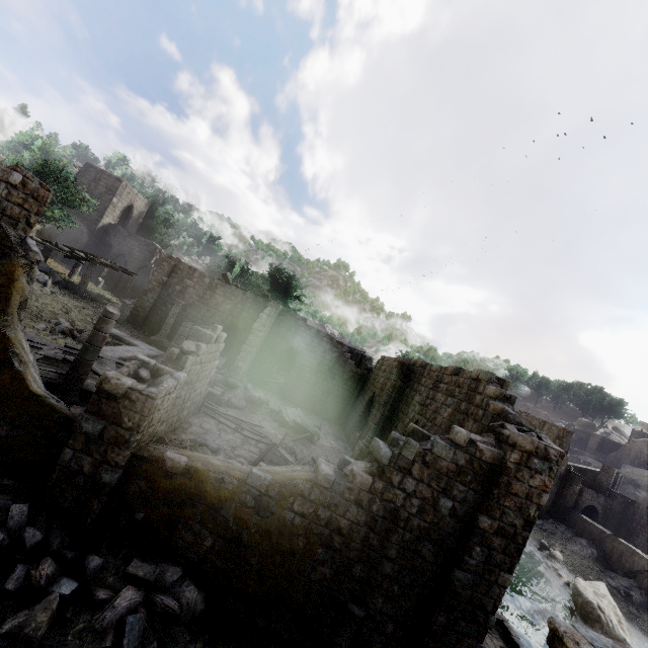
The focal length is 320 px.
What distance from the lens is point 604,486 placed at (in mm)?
40906

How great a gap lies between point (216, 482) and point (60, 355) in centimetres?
923

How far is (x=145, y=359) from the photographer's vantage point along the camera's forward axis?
8.63 metres

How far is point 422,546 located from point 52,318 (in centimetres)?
2192

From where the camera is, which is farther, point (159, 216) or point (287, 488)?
point (159, 216)

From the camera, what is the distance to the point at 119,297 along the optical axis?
33.2m

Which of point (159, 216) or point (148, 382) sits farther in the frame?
point (159, 216)

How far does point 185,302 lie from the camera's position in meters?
27.4

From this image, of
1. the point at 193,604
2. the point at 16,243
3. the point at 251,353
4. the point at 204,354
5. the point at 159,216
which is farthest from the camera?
the point at 159,216

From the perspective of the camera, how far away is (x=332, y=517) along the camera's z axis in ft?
26.7

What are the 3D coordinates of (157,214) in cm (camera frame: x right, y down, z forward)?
(-2175, -1435, 4231)

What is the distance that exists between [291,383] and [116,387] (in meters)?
20.6

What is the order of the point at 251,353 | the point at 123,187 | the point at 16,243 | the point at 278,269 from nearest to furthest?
the point at 16,243
the point at 251,353
the point at 123,187
the point at 278,269

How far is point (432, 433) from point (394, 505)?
16.4 feet

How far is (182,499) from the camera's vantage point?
26.0 feet

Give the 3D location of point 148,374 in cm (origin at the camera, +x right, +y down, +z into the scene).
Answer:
(-457, 130, 843)

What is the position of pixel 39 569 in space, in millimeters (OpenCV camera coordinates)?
(-5372, 4645, 6129)

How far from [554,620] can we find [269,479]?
5815 mm

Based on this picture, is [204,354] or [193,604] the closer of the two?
[193,604]

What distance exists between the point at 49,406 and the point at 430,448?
9417mm

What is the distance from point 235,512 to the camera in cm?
795

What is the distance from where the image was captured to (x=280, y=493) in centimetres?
808

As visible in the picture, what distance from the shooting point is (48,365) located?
11727mm
